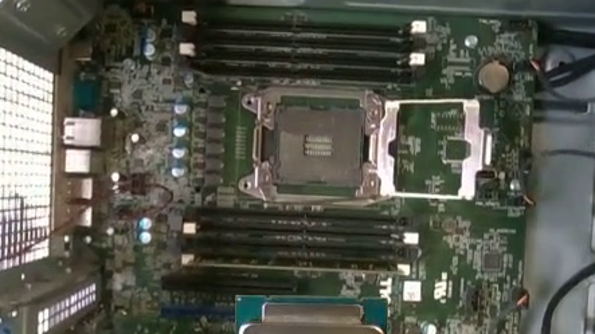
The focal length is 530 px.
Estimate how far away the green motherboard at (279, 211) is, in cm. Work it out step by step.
Actual size ~ 28.6 cm
Endpoints: (101, 210), (526, 213)
Size in the image = sqrt((526 - 101)**2 + (213 - 210)**2) = 425 px
Depth = focal length * actual size / size in the image = 530 * 28.6 / 425 = 35.7 cm
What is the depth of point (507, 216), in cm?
35.9
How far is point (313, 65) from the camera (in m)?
0.353
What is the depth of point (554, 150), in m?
0.372
